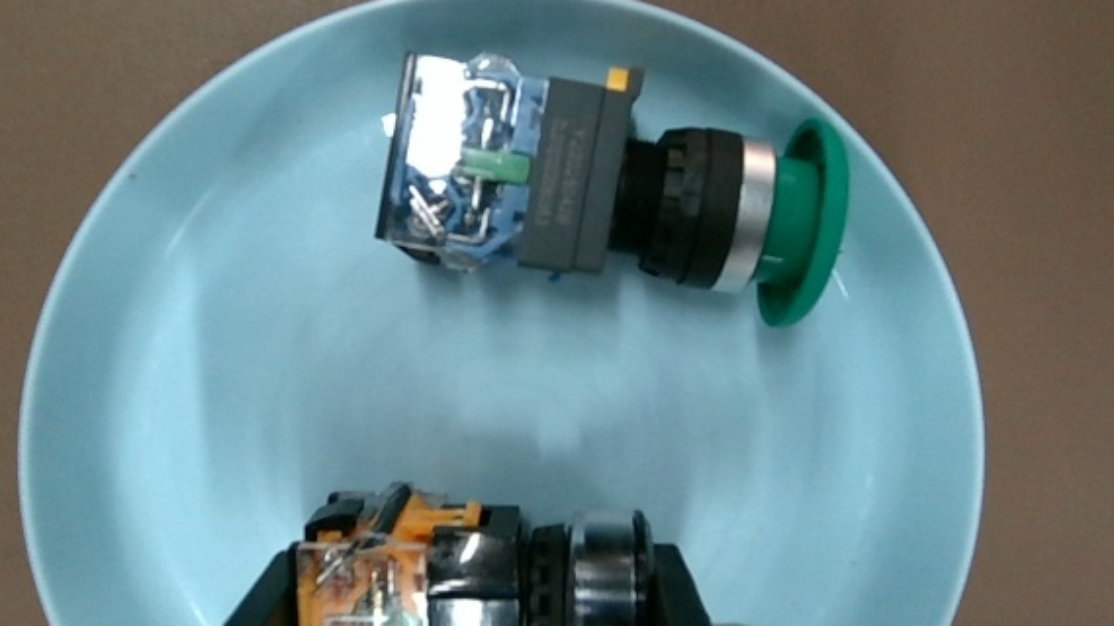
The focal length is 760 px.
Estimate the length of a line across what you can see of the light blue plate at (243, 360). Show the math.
True size: about 17.5 cm
Edge pixels: (33, 342), (965, 327)
Apparent size = sqrt((965 - 33)^2 + (342 - 327)^2) = 932 px
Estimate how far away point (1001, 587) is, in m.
0.169
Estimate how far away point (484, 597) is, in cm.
13.3
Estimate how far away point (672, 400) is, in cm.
16.2
